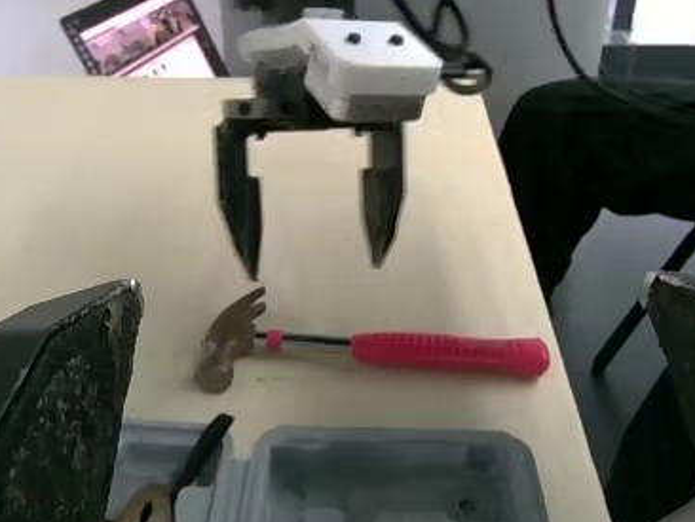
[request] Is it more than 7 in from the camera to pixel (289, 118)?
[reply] yes
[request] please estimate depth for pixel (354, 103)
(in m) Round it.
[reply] 0.27 m
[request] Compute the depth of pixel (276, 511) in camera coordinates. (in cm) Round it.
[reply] 30 cm
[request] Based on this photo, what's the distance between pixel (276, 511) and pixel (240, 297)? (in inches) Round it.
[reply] 6 in
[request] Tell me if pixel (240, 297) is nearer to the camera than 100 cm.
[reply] yes
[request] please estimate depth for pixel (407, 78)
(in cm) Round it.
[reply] 27 cm
